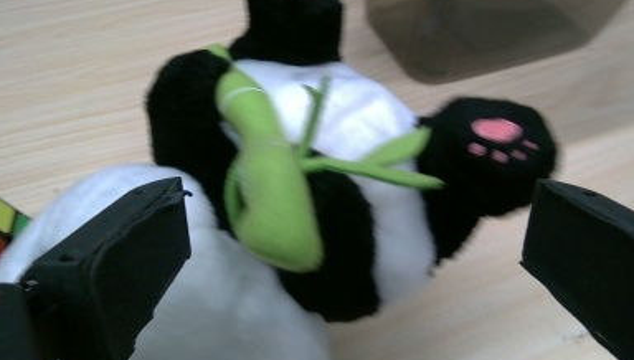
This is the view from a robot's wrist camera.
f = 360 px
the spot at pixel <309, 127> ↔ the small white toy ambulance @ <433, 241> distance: No small white toy ambulance in this image.
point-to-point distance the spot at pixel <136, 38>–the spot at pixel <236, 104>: 10.7 inches.
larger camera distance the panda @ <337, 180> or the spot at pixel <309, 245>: The panda @ <337, 180>.
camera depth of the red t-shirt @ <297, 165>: Not found.
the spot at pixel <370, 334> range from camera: 7.8 inches.
